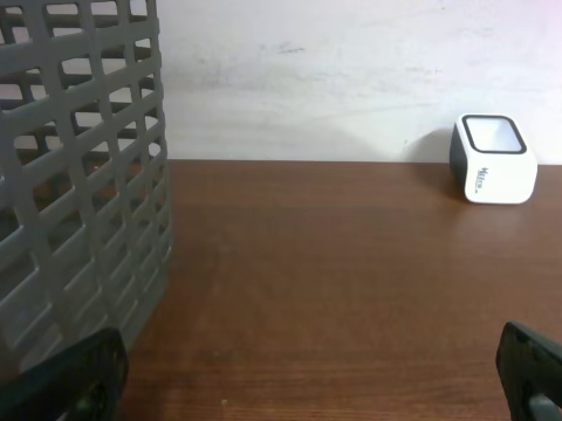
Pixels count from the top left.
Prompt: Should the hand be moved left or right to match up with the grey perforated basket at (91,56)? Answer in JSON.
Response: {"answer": "left"}

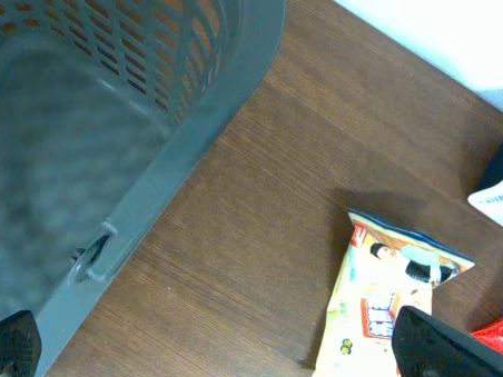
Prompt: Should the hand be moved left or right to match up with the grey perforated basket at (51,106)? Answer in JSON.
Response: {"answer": "left"}

